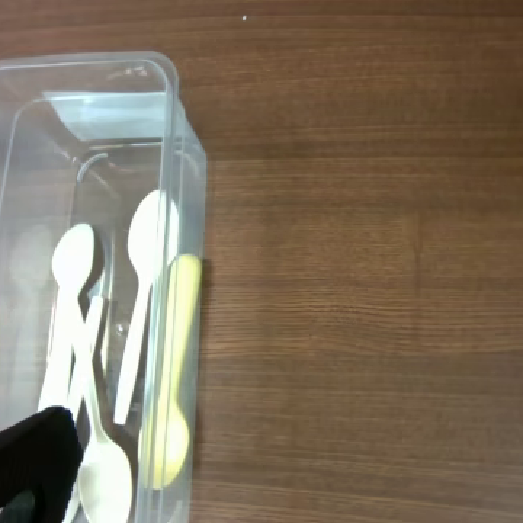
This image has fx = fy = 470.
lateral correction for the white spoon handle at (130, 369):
Left.
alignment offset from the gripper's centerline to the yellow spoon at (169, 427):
9.2 centimeters left; 16.2 centimeters down.
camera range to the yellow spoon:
31.5 centimeters.
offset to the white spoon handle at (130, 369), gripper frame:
12.8 centimeters left; 14.1 centimeters down; 20.3 centimeters forward.
